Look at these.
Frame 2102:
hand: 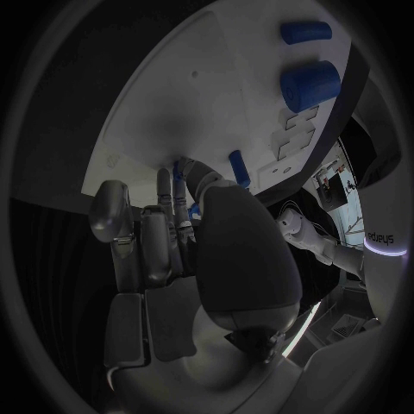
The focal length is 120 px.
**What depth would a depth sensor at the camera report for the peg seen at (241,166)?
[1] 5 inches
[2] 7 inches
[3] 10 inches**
[1]

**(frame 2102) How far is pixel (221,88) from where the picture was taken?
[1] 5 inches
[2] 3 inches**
[2]

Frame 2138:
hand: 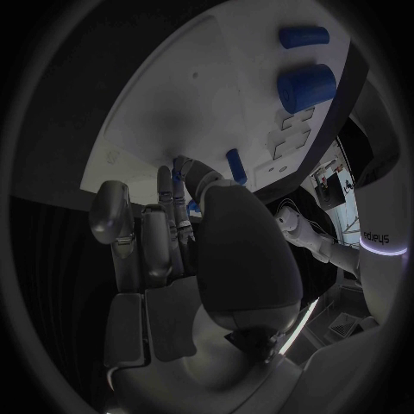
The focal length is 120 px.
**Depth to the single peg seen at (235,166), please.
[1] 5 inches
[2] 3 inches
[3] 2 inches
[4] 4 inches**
[1]

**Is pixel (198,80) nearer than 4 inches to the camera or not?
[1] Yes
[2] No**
[1]

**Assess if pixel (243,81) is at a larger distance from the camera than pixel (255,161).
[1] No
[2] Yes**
[1]

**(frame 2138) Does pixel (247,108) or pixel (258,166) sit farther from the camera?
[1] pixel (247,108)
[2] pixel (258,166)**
[2]

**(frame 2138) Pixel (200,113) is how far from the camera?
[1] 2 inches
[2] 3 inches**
[2]

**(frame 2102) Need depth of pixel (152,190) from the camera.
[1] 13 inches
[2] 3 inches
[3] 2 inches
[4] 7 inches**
[4]

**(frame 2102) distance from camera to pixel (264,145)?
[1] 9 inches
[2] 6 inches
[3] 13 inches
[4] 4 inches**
[2]

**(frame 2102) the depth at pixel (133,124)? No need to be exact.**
3 inches.

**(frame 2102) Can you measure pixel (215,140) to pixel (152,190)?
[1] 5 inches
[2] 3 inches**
[1]

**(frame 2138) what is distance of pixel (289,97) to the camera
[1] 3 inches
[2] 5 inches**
[1]

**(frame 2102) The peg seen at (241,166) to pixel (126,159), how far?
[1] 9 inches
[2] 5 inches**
[2]

